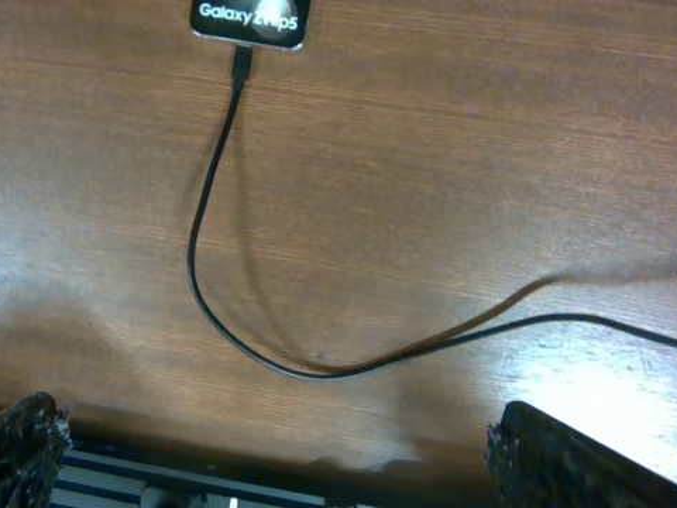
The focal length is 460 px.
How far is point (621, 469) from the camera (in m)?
0.064
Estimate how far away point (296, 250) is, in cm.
29.8
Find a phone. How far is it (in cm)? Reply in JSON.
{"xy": [247, 21], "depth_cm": 27.2}
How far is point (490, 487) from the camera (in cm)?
30.9
